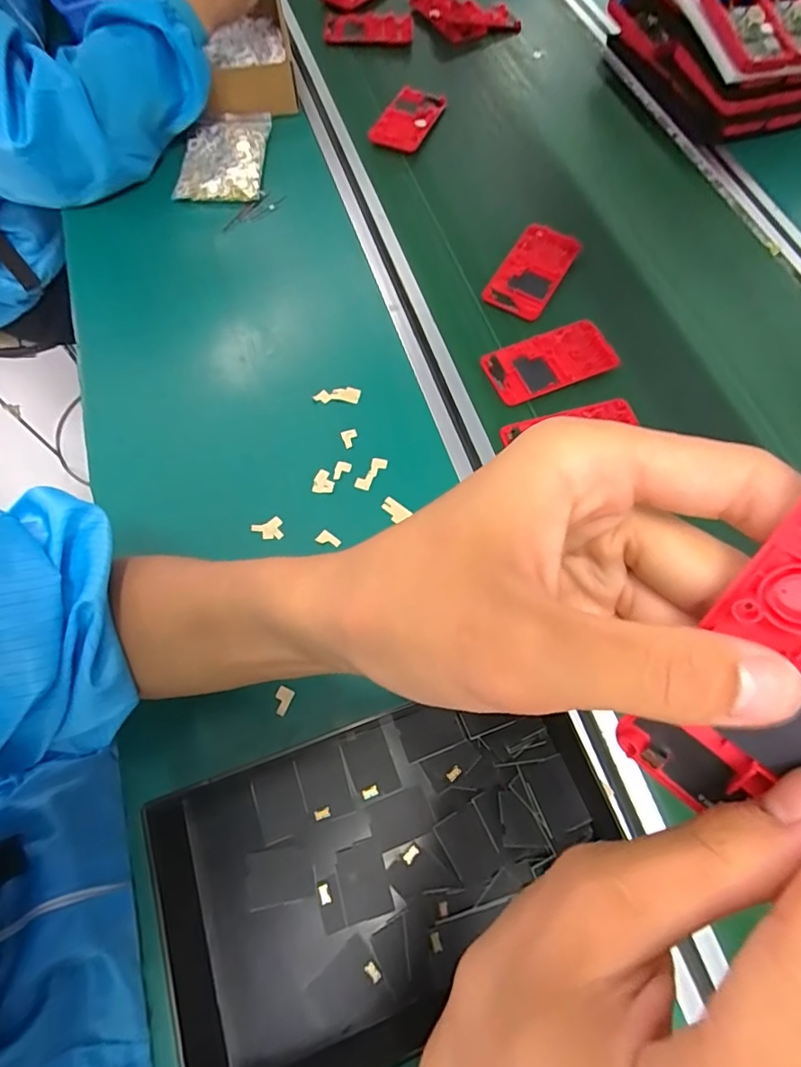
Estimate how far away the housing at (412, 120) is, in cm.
64.5
